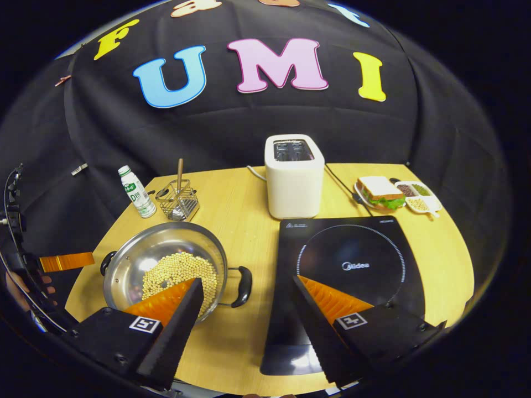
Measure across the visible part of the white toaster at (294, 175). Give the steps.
Actual span ≈ 12.5 cm
Edge pixels: (265, 177), (323, 175)
Span in the image = √((323 - 265)² + (177 - 175)²) = 58 px
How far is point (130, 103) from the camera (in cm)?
54.5
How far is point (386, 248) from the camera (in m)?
0.25
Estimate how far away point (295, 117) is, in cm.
62.2
